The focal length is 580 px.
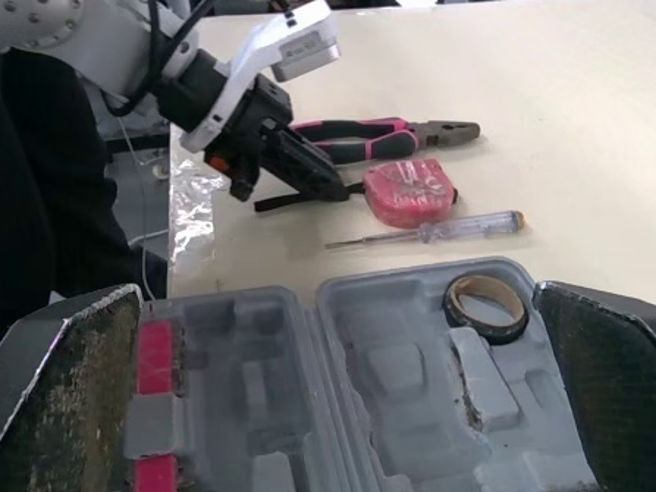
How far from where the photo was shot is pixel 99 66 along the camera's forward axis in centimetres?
31.6

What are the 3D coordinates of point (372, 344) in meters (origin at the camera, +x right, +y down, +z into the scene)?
(0.022, 0.051, 0.299)

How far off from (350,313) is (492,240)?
0.129 m

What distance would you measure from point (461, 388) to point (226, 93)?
20.7 centimetres

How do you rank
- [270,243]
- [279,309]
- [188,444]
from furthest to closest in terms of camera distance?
1. [270,243]
2. [279,309]
3. [188,444]

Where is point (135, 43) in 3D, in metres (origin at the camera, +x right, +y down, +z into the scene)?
(-0.106, -0.112, 0.314)

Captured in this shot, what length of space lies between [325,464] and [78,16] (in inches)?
10.03

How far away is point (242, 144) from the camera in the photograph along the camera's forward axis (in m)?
0.357

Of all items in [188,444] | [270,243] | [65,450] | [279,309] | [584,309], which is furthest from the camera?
[270,243]

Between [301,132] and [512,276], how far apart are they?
8.05 inches

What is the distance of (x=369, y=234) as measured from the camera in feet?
1.275

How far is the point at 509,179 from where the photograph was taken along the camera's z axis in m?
0.447

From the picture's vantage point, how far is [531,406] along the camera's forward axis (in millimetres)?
272

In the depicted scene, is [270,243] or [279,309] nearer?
[279,309]

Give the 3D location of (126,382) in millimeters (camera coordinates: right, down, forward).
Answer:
(-33, 22, 90)

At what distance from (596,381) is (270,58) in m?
0.288

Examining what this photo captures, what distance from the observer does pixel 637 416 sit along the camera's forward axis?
7.5 centimetres

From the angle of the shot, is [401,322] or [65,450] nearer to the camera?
[65,450]

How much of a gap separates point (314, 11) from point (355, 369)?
0.205m

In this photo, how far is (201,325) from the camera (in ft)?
0.943

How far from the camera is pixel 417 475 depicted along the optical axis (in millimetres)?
240

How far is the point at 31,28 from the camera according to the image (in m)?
0.291

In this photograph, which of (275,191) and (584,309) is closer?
(584,309)
